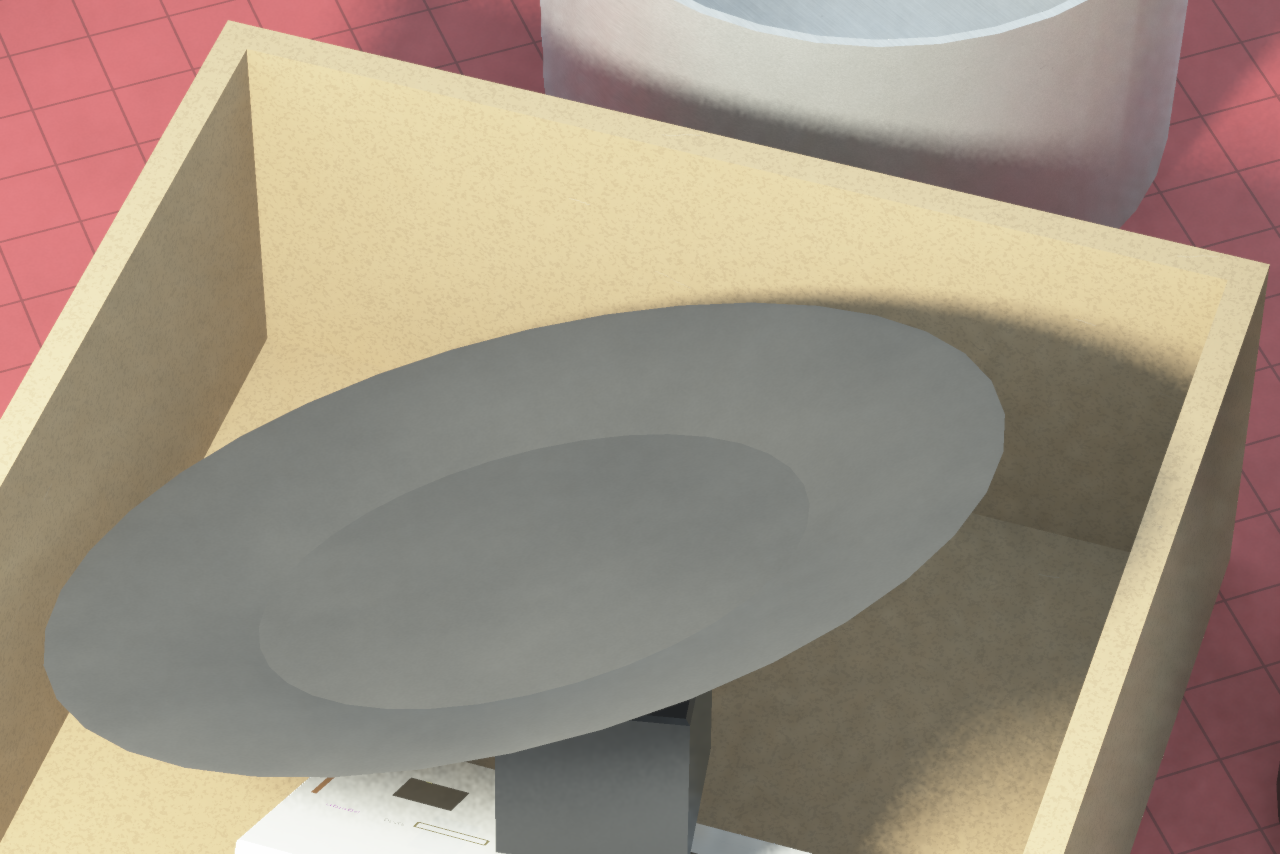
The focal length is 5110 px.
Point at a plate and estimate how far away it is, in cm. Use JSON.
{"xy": [524, 540], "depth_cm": 130.9}
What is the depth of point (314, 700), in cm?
125.2
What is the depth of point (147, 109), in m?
1.582
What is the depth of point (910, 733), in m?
1.411
